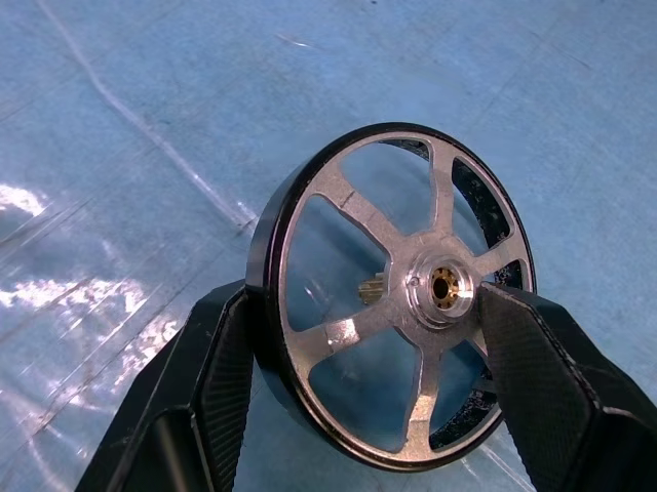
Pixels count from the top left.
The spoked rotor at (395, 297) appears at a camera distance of 10 cm.
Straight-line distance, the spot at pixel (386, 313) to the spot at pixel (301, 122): 8 cm.
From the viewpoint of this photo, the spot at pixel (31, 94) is 13 cm away.
